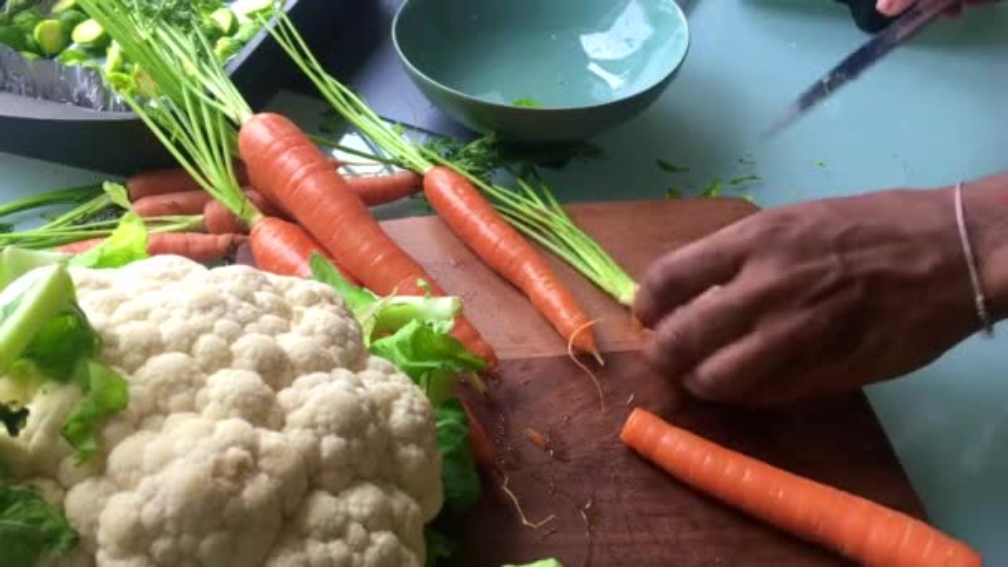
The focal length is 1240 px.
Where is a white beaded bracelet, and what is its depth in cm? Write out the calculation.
Pixel: (972, 264)
Opposite edges: (955, 184), (988, 337)
Span in the image = √((988 - 955)² + (337 - 184)²) = 157 px
Physical span ≈ 6.4 cm
Depth = focal length × physical span / span in the image = 1240 × 6.4 / 157 = 50.5 cm
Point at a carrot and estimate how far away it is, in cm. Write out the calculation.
Pixel: (335, 213)
Opposite edges: (242, 123), (494, 365)
Span in the image = √((494 - 242)² + (365 - 123)²) = 349 px
Physical span ≈ 16.8 cm
Depth = focal length × physical span / span in the image = 1240 × 16.8 / 349 = 59.7 cm
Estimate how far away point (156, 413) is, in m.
0.424
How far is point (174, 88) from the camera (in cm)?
61.9
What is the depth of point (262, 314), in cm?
46.9
